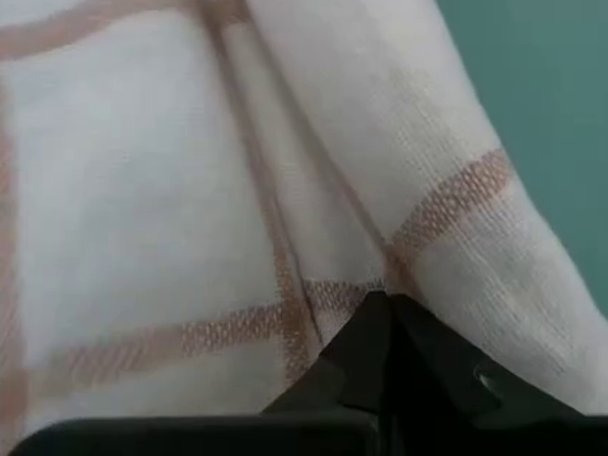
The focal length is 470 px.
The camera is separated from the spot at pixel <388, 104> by 92 millimeters.
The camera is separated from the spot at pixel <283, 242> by 100 millimeters.
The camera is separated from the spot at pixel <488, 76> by 114 millimeters.
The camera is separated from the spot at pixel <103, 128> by 95 millimeters.
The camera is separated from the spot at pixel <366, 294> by 100 millimeters.
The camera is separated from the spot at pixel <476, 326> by 93 millimeters.
